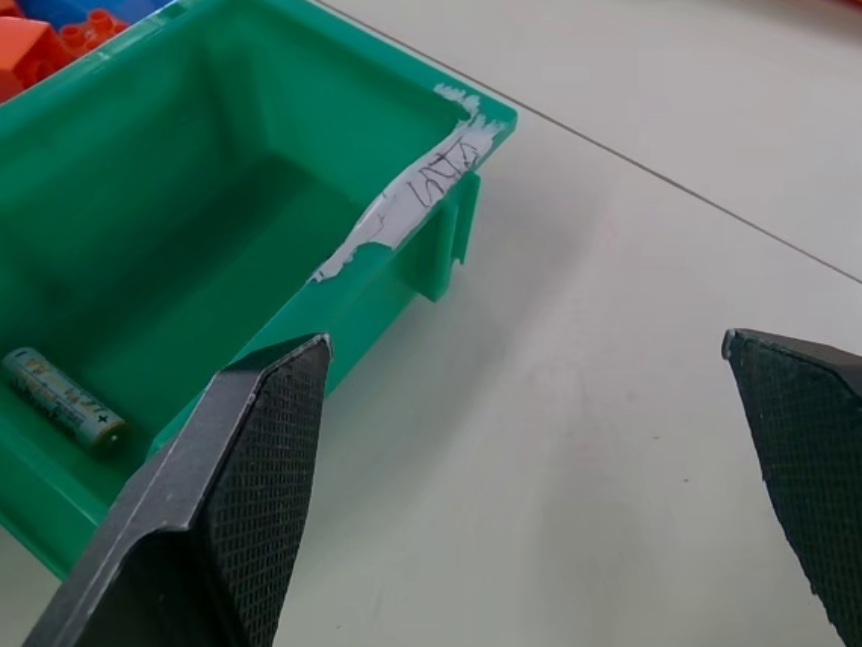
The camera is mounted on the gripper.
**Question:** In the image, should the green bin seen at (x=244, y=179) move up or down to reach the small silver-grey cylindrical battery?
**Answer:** Down

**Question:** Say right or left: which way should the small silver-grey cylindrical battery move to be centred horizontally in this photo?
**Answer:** Right

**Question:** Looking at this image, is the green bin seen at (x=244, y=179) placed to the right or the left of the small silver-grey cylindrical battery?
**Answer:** Right

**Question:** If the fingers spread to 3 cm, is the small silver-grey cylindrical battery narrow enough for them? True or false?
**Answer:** True

